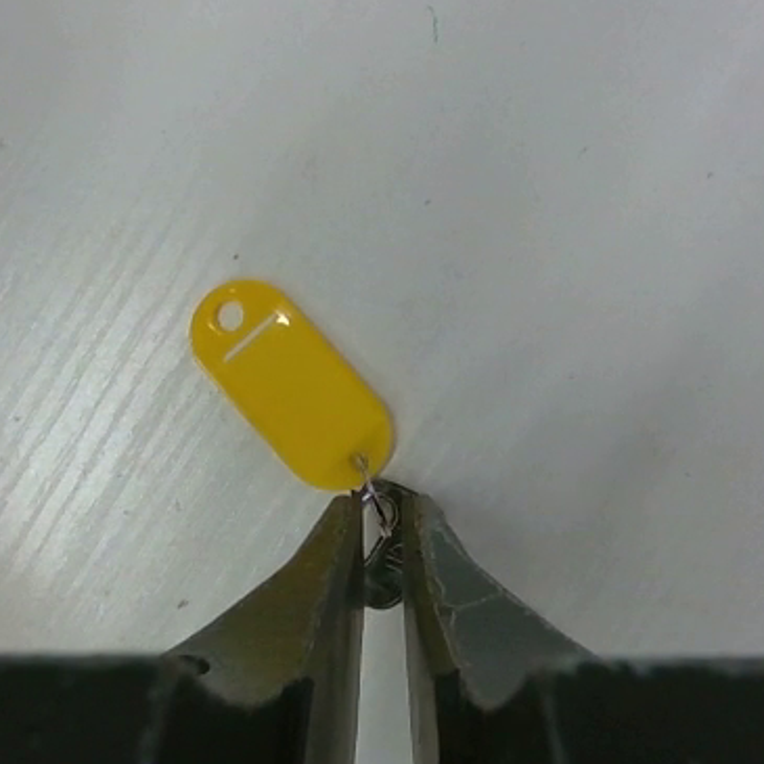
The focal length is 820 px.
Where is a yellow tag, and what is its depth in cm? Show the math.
Position in the image: (289, 382)
Edge pixels: (249, 421), (334, 347)
Size in pixels = √((334 - 249)² + (421 - 347)²) = 113 px
Real size ≈ 2.3 cm
Distance = focal length · real size / size in pixels = 820 · 2.3 / 113 = 16.7 cm
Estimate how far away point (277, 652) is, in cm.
7.8
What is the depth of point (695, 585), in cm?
16.4
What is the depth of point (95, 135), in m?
0.165
